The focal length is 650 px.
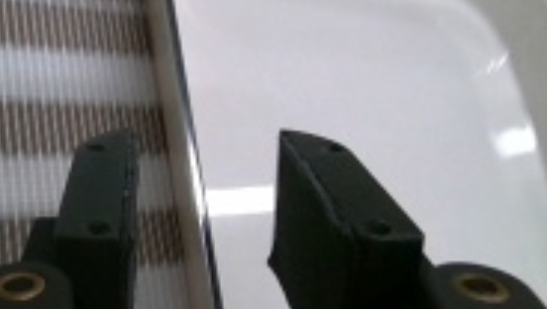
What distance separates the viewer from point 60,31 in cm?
12.8

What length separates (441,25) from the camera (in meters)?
0.217

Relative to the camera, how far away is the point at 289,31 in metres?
0.172

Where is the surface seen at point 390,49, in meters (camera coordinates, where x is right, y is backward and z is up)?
(0.033, -0.196, 0.031)

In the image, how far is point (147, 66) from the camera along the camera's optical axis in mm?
139

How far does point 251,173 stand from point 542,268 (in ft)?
0.346

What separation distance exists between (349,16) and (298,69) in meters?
0.030

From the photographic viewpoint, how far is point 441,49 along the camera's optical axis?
21.2 centimetres

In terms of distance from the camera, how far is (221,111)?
149 mm

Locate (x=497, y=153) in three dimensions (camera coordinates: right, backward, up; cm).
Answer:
(6.7, -21.3, 0.0)

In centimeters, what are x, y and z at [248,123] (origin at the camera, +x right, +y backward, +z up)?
(-0.6, -15.3, 0.7)

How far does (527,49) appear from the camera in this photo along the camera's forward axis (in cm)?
22.8

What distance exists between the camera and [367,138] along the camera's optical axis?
0.178 m

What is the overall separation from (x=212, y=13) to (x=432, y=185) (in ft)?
0.258

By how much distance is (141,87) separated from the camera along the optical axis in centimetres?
13.7
